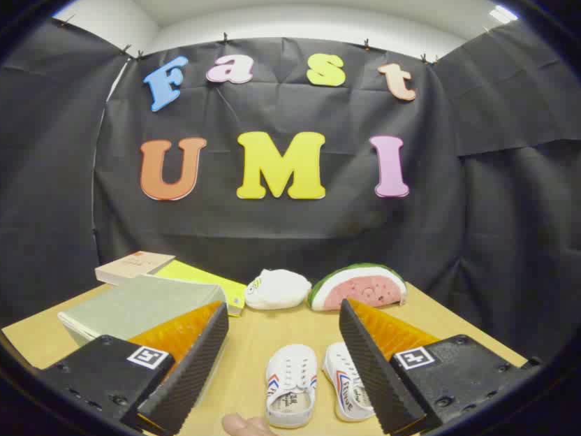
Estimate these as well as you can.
Locate a wooden tabletop with one point. Answer unknown if you can't see it. Answer: (252, 358)
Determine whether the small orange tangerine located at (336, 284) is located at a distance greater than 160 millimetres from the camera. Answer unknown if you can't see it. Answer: unknown
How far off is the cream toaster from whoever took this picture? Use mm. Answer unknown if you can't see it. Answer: unknown
